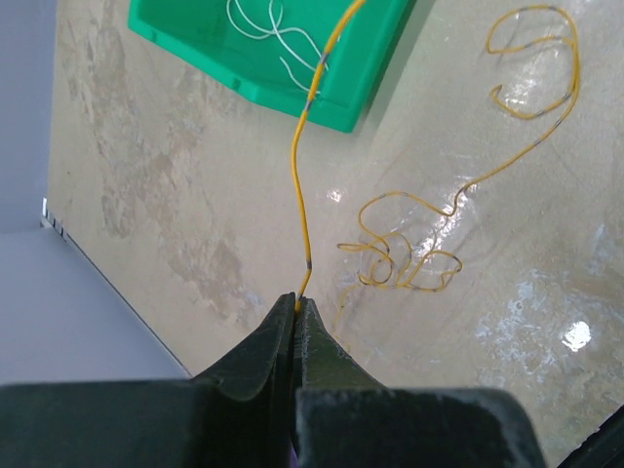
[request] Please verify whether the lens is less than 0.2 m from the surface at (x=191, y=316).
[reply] No
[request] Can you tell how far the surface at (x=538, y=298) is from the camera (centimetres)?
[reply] 22.3 cm
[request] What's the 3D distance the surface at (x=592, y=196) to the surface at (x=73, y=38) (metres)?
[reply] 0.578 m
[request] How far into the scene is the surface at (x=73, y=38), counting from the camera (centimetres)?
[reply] 47.4 cm
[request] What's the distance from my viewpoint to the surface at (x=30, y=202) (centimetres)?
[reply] 62.9 cm
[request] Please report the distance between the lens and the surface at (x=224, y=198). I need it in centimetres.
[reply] 36.3 cm
